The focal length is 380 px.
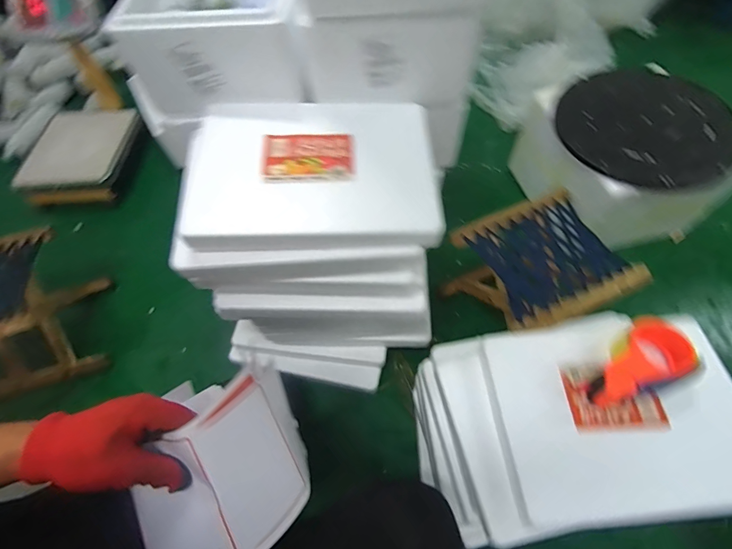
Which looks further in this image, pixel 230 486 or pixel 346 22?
pixel 346 22

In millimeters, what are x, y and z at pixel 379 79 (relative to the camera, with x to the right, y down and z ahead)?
(21, -303, 598)

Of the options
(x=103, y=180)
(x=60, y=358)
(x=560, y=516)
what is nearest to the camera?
(x=560, y=516)

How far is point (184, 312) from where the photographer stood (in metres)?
0.974

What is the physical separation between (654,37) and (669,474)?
5.276 ft

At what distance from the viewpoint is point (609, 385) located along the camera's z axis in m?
0.519

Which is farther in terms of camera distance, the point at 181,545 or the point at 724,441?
the point at 724,441

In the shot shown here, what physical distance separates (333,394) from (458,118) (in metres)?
0.613

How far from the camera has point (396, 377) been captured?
0.853 meters

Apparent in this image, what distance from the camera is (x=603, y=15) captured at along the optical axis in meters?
1.360

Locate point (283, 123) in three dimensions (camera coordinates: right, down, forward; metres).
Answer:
(-0.128, -0.236, 0.604)

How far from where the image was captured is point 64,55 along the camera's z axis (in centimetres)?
138.5

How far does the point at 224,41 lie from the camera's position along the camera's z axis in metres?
0.551

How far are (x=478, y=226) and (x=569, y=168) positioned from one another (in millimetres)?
368

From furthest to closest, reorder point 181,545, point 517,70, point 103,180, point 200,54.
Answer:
point 517,70 > point 103,180 > point 200,54 > point 181,545

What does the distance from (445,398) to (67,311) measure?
96.9 cm

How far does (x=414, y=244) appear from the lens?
1.723 feet

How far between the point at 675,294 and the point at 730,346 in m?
0.164

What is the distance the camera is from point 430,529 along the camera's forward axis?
0.477 metres

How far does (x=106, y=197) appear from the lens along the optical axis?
115.9cm

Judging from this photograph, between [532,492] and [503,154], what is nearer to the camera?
[532,492]

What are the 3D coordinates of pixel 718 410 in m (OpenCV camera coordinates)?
(0.476, 0.184, 0.514)

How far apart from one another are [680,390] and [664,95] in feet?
2.299
